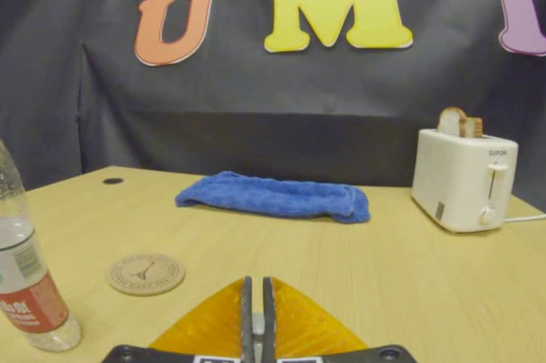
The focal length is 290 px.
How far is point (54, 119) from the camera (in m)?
0.83
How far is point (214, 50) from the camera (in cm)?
75.6
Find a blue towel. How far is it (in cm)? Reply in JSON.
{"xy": [273, 196], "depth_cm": 54.8}
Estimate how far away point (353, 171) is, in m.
0.67
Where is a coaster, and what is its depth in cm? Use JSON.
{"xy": [146, 273], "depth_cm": 28.2}
